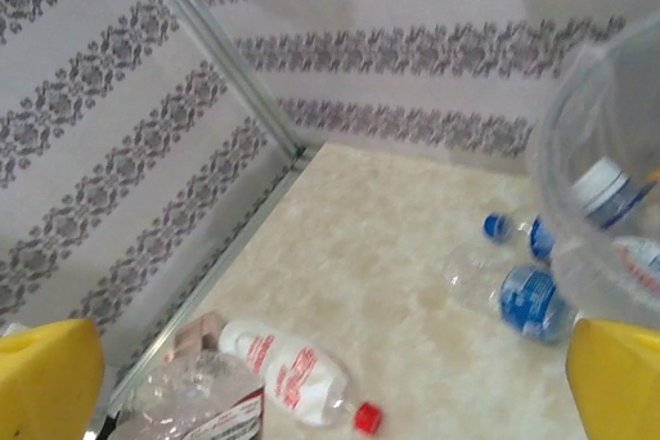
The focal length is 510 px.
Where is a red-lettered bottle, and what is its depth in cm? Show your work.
Location: (308, 382)
Edge pixels: (282, 407), (319, 349)
Span in pixels = sqrt((319 - 282)^2 + (407 - 349)^2) = 69 px
True span: about 7.7 cm
Distance from the camera = focal length * true span / span in pixels = 510 * 7.7 / 69 = 56.9 cm
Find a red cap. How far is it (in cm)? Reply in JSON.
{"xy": [371, 414], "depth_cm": 51.4}
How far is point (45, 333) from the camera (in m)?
0.082
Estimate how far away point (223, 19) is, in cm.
80.8
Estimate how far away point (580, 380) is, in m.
0.091
